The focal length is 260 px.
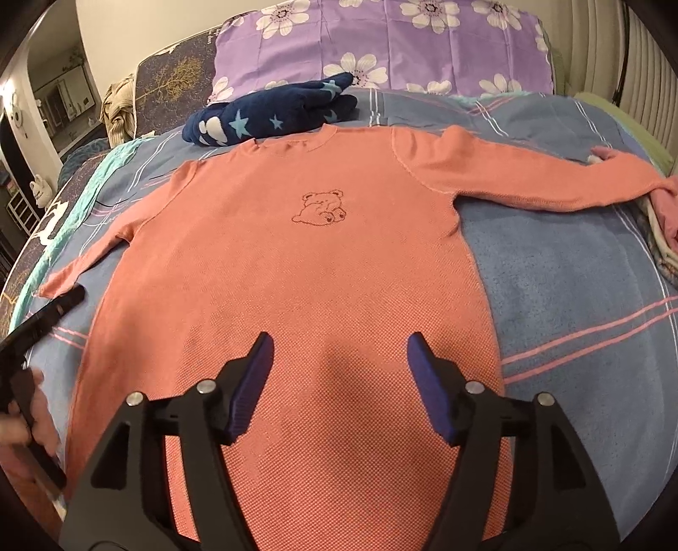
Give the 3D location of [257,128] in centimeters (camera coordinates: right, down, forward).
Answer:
(-13.9, -24.0, 38.4)

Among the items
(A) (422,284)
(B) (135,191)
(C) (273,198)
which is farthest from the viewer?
(B) (135,191)

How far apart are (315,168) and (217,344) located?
0.22 meters

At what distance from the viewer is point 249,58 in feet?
2.46

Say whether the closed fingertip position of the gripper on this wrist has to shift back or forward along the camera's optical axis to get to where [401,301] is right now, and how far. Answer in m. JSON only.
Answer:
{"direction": "forward", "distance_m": 0.039}

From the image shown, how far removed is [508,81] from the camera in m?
0.65

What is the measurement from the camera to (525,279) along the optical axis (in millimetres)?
162

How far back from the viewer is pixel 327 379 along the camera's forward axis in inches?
5.55

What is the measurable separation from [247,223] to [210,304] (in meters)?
0.09

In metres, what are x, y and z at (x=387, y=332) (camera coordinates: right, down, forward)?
(0.030, 0.040, 0.156)

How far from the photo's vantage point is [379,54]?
0.70 metres

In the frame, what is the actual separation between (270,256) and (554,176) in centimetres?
33.4

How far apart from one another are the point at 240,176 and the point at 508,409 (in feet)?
1.11

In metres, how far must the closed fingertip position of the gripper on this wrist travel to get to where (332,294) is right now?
0.05

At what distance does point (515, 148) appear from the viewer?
0.26m

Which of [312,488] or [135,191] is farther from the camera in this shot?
[135,191]

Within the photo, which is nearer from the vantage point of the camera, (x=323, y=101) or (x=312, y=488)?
(x=312, y=488)

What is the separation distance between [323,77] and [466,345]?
98.7cm

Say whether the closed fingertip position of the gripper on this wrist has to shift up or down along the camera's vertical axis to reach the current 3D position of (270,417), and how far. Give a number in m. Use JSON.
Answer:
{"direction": "down", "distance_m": 0.050}

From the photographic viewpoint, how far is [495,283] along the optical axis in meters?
0.17

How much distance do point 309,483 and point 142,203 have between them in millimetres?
413

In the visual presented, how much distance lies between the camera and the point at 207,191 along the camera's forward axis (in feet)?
0.94

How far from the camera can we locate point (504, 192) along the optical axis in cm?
20.8

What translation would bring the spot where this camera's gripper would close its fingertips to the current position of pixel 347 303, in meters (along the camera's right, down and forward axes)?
(0.004, -0.014, 0.043)

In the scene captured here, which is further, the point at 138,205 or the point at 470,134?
the point at 138,205

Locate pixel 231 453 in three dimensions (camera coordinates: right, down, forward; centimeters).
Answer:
(-6.3, 10.9, 11.5)

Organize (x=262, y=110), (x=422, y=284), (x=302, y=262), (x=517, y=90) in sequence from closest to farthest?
(x=422, y=284) → (x=302, y=262) → (x=262, y=110) → (x=517, y=90)
